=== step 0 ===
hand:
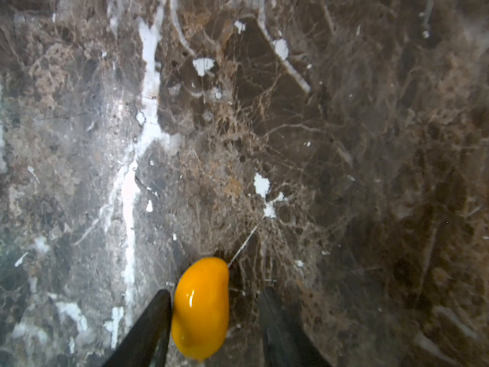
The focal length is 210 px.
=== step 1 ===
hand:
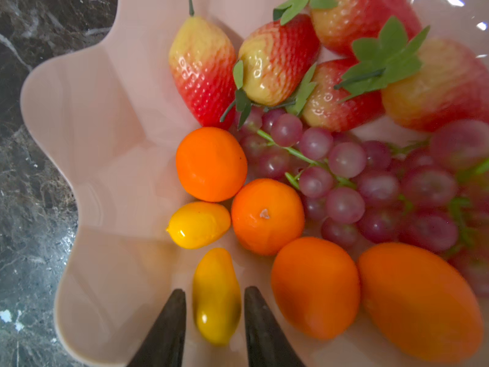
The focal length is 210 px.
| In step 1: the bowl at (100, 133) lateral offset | Left: 6 cm |
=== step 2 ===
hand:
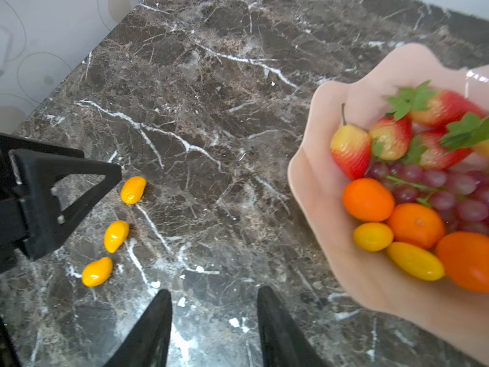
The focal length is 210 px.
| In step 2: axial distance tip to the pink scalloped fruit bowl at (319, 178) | 14 cm |
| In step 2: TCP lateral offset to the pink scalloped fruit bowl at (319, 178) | Right: 11 cm |
